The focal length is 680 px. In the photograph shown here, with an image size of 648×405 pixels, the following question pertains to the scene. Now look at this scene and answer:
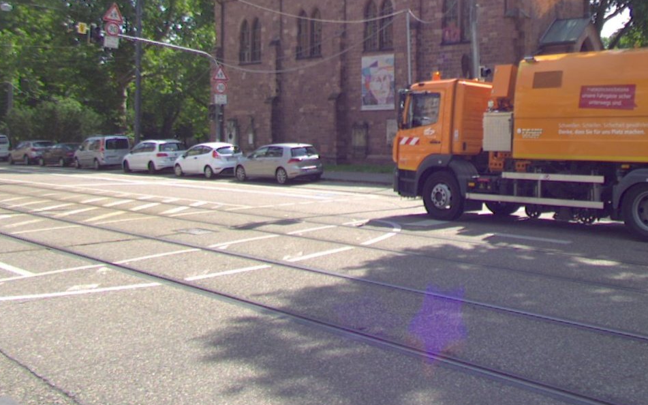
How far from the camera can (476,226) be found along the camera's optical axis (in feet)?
35.5

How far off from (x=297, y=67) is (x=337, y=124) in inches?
172

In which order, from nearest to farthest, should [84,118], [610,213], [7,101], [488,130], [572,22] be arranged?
1. [610,213]
2. [488,130]
3. [572,22]
4. [84,118]
5. [7,101]

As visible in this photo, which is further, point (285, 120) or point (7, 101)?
point (7, 101)

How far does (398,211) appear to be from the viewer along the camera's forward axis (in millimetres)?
13450

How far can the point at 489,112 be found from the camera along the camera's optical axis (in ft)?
41.1

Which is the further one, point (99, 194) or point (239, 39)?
point (239, 39)

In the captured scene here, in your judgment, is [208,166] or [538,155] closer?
[538,155]

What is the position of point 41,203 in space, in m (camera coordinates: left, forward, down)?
(6.13, 16.03, -0.04)

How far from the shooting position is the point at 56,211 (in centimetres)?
1453

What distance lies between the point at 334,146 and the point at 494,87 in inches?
817

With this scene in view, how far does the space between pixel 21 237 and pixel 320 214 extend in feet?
16.1

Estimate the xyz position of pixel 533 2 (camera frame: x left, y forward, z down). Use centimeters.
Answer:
(-897, 2769, -831)

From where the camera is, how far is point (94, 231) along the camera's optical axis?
1128 centimetres

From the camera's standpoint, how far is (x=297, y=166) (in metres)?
25.4

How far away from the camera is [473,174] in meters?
12.2

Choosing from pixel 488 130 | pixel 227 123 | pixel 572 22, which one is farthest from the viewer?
pixel 227 123

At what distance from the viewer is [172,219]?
12664mm

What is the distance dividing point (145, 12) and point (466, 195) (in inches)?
1771

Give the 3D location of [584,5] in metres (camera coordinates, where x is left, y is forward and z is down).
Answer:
(-13.04, 31.91, -9.53)

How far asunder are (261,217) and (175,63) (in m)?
47.8

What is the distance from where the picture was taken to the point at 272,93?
36026 millimetres

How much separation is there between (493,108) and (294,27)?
24.3m
